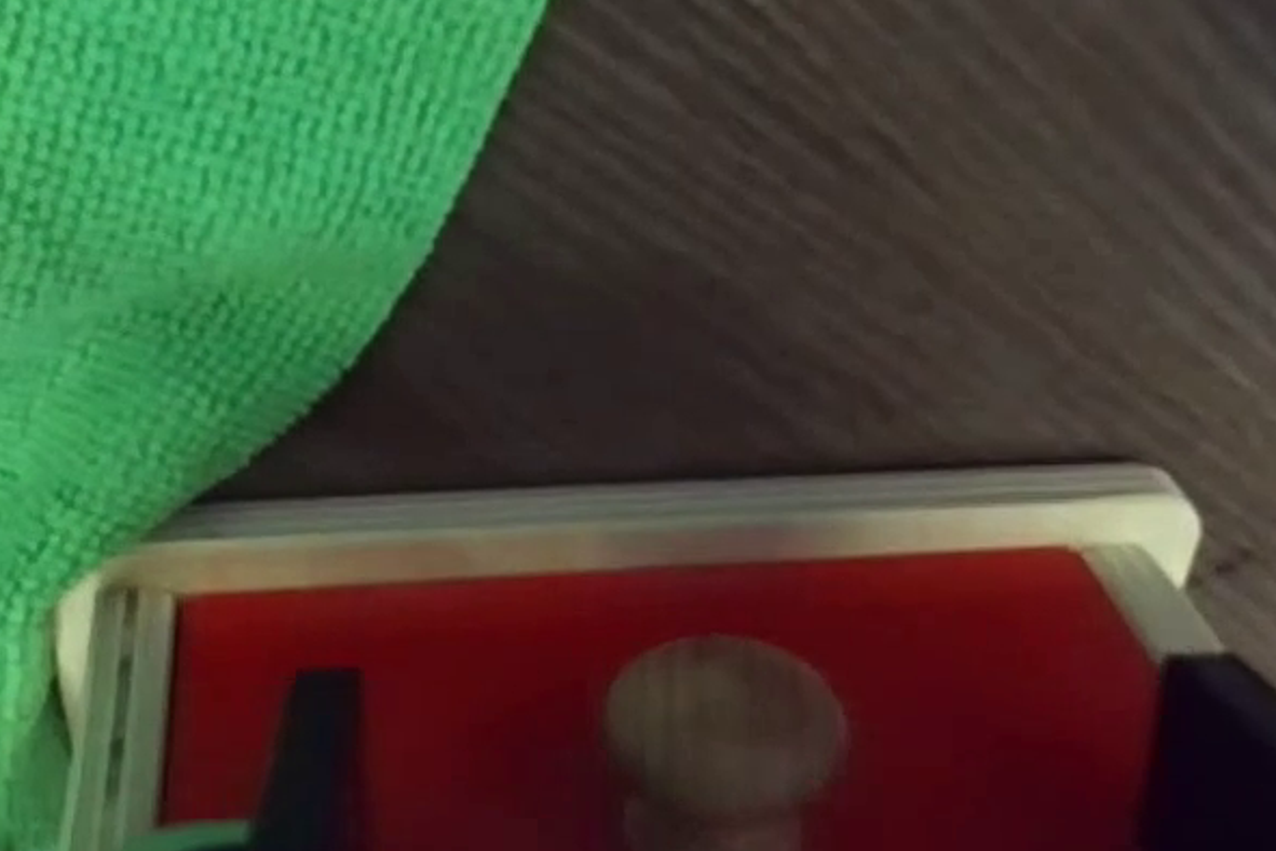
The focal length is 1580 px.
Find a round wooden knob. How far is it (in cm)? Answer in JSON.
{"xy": [722, 726], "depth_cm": 16.0}
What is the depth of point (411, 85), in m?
0.170
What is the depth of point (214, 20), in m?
0.164
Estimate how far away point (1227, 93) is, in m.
0.180
